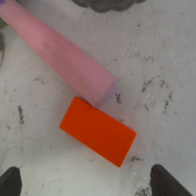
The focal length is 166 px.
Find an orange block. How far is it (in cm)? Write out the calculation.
Pixel: (96, 132)
Opposite edges: (66, 112), (129, 150)
Size in pixels = √((129 − 66)² + (150 − 112)²) = 74 px
Real size ≈ 5.0 cm
Depth = focal length × real size / size in pixels = 166 × 5.0 / 74 = 11.2 cm
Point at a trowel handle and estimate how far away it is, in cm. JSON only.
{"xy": [59, 51], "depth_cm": 11.4}
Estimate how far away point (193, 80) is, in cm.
12.0
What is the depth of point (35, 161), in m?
0.136
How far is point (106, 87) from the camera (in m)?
0.108
